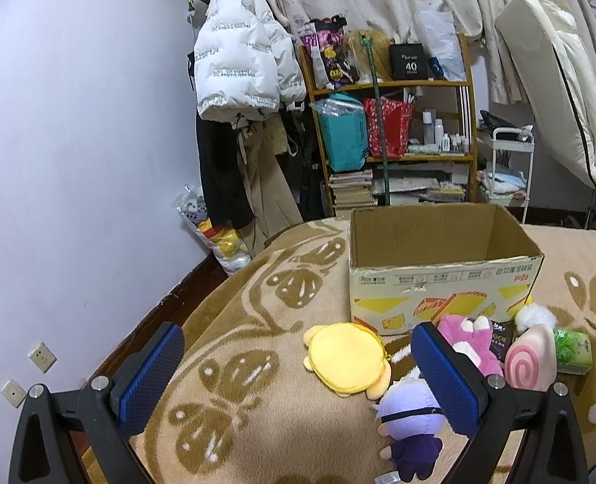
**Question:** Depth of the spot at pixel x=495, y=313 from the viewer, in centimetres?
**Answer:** About 26.9 centimetres.

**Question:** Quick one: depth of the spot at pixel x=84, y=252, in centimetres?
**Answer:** The camera is 76.2 centimetres from the spot at pixel x=84, y=252.

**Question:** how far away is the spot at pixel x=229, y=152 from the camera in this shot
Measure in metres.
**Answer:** Its depth is about 1.020 metres.

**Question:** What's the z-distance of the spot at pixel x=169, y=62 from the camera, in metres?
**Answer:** 0.981 metres or so.

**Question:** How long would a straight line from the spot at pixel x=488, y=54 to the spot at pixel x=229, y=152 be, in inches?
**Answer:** My estimate is 52.2 inches.

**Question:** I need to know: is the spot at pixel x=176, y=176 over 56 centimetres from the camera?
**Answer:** yep

